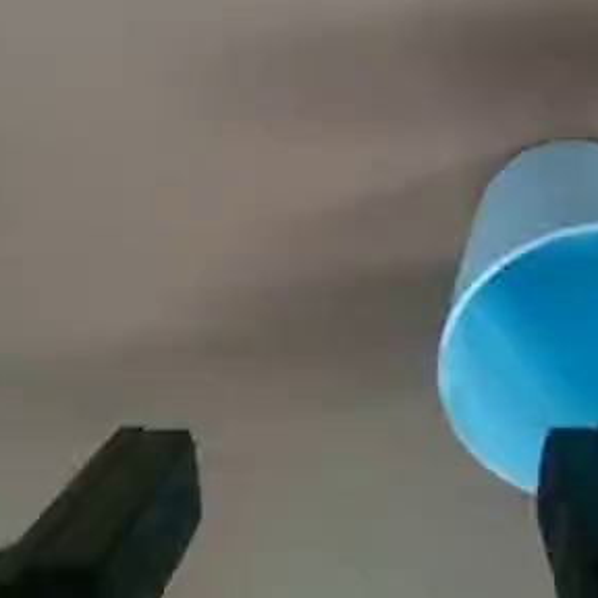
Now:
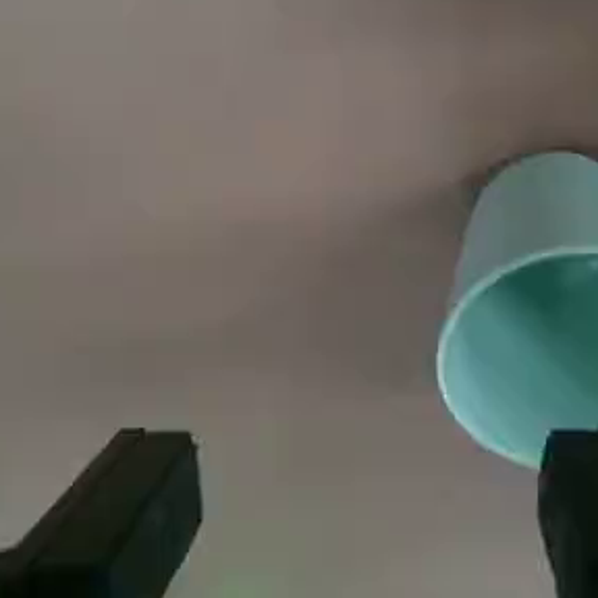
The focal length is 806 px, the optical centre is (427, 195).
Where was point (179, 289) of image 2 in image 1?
[434, 235]
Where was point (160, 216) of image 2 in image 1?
[439, 141]
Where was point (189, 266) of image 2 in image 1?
[456, 208]
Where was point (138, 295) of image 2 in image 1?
[381, 238]
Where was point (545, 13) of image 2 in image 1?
out of view
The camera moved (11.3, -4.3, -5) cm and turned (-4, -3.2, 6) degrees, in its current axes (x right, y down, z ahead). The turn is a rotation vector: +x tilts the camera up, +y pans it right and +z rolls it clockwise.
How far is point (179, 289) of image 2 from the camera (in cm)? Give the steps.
In image 1: (434, 235)
Lens distortion: small
Without the rotation = (434, 235) rotated by (4, 3.2, -6) degrees = (480, 175)
Shift in x = 480 − 179 = 301 px
Pixels from centre = 480 − 427 = 53 px
Depth = (focal length × move right − pixels from centre × move ahead) ÷ shift = (806 × 11.3 − 53 × (-5)) ÷ 301 = (9107.8 − (-265)) ÷ 301 = 9372.8 ÷ 301 = 31.1 cm
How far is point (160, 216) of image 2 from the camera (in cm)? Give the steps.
In image 1: (439, 141)
Lens distortion: small
Without the rotation = (439, 141) rotated by (4, 3.2, -6) degrees = (476, 81)
Shift in x = 476 − 160 = 316 px
Pixels from centre = 476 − 427 = 49 px
Depth = (focal length × move right − pixels from centre × move ahead) ÷ shift = (806 × 11.3 − 49 × (-5)) ÷ 316 = (9107.8 − (-245)) ÷ 316 = 9352.8 ÷ 316 = 29.6 cm
